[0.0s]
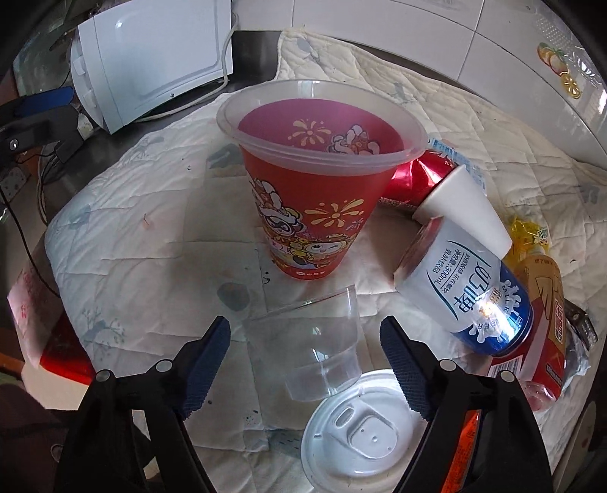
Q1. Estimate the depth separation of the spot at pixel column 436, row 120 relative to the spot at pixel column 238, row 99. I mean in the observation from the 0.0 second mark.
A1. 0.185 meters

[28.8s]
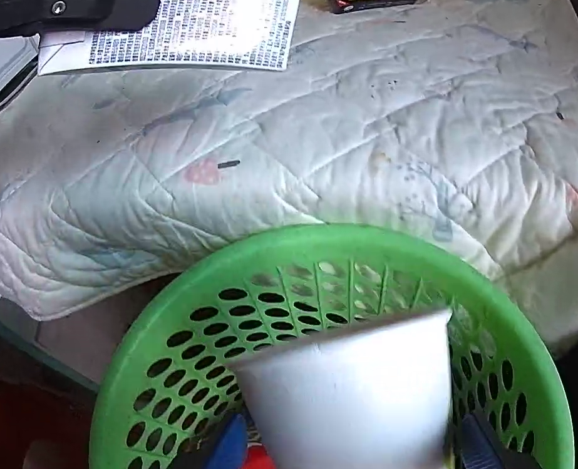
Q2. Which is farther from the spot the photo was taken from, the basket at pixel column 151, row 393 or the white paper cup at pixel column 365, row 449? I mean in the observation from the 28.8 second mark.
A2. The basket

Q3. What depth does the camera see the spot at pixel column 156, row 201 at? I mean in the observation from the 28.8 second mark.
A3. 0.248 meters

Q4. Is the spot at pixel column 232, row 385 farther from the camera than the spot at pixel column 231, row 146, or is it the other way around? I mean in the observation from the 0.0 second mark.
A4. The spot at pixel column 231, row 146

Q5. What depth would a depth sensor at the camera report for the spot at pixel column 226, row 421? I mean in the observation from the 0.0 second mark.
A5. 0.116 meters

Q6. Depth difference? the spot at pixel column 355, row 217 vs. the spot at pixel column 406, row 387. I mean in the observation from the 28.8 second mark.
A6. 0.143 meters

